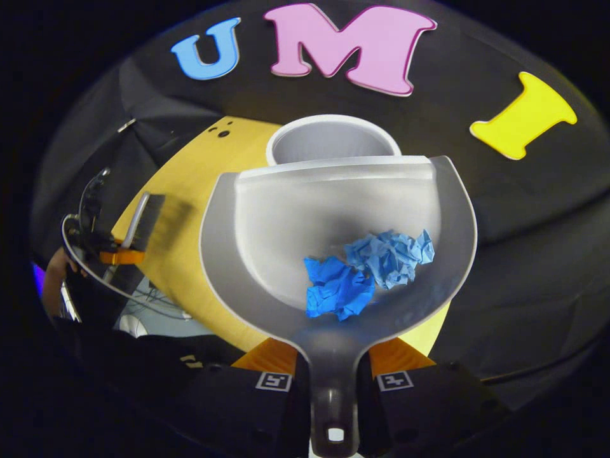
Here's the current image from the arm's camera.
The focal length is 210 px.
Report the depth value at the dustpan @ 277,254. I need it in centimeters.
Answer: 16.3 centimeters
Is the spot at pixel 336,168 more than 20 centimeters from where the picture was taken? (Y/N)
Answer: N
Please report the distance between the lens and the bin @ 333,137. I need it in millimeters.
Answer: 381 millimeters
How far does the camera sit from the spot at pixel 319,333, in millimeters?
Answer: 114 millimeters
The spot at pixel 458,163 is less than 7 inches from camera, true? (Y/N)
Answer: N
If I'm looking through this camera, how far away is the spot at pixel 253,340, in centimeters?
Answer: 39.6 centimeters
